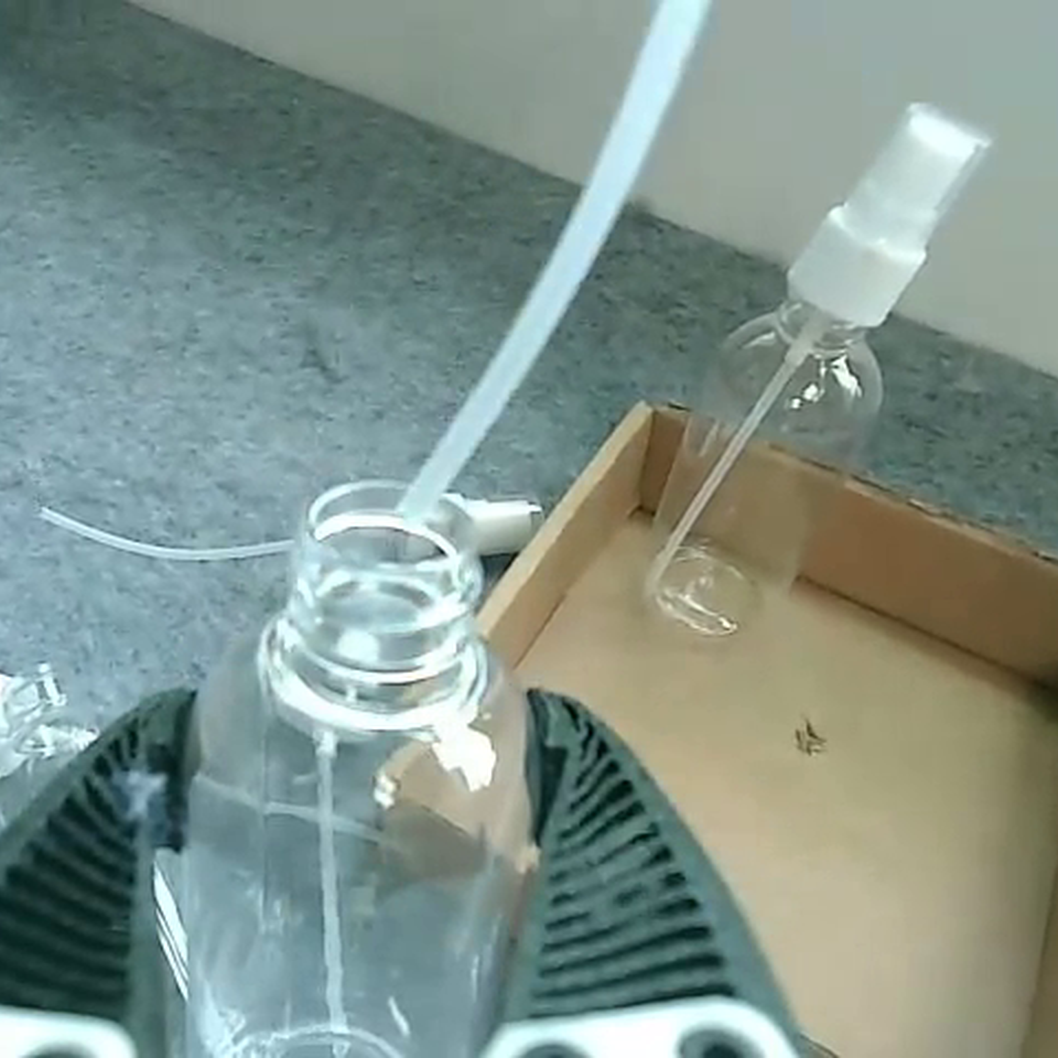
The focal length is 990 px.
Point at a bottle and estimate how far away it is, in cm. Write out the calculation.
Pixel: (792, 386)
Endpoints: (698, 630), (907, 111)
Span in pixels = sqrt((907 - 698)^2 + (630 - 111)^2) = 560 px
Actual span: about 14.6 cm
Distance = focal length * actual span / span in pixels = 990 * 14.6 / 560 = 25.8 cm
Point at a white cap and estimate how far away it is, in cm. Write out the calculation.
Pixel: (865, 252)
Endpoints: (856, 192), (927, 240)
Span in pixels = sqrt((927 - 856)^2 + (240 - 192)^2) = 86 px
Actual span: about 1.8 cm
Distance = focal length * actual span / span in pixels = 990 * 1.8 / 86 = 20.7 cm
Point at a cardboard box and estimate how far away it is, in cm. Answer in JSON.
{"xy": [893, 860], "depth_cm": 24.8}
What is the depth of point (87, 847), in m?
0.096
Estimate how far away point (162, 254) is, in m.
0.420
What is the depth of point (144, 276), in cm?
40.7
